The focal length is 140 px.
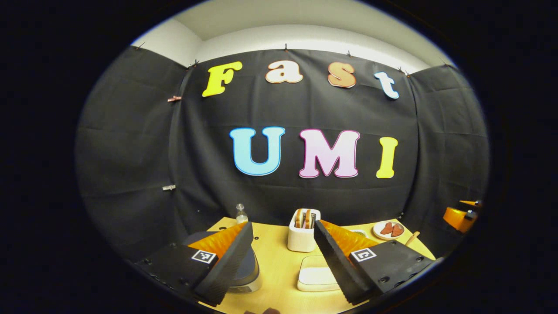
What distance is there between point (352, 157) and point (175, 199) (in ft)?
4.077

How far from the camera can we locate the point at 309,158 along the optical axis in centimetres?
75.4

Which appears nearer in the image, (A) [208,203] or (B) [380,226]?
(B) [380,226]

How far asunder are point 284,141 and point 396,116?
2.505 feet

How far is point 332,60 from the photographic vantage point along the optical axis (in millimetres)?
693

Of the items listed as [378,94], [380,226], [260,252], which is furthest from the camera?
[378,94]

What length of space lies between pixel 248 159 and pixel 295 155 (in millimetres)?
278

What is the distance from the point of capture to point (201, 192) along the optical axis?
0.843 m

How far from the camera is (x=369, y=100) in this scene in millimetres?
661

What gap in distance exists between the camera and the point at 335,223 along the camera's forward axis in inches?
28.85

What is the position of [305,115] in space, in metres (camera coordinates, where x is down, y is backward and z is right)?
(-0.290, -0.750, 0.138)

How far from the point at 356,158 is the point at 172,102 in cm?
137.2

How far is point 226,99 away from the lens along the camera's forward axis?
81.8cm

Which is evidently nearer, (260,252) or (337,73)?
(260,252)

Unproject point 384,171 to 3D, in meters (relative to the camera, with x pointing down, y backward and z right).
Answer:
(0.078, -0.672, 0.626)

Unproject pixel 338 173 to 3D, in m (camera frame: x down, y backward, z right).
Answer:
(0.083, -0.725, 0.318)

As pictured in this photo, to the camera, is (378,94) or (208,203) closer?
(378,94)

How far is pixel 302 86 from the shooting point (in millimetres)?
747

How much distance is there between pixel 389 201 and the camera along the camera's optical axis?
0.668 m

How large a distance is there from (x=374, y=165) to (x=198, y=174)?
3.728 ft

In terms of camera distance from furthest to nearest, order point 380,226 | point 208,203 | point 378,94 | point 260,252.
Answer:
1. point 208,203
2. point 378,94
3. point 380,226
4. point 260,252

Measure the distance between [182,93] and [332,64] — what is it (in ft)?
3.869

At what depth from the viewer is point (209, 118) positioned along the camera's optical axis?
2.744 feet
